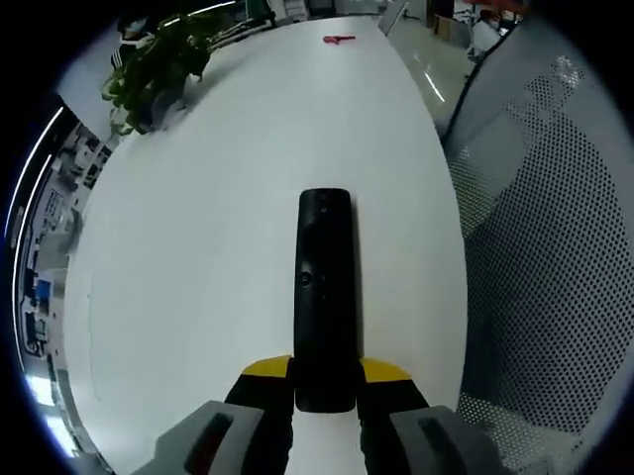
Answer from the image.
(1) What is the Euclidean distance between the white table near (198, 257) and the point at (178, 257)? Round it. Say it as you would aloud.
Solution: three centimetres
(2) Which of these is closer to the viewer: the point at (173, 113) or the point at (438, 264)?
Solution: the point at (438, 264)
(3) What's the straight distance from the point at (236, 374) over to the point at (239, 195)? Round it. Say it as you would aloud.
Solution: sixteen centimetres
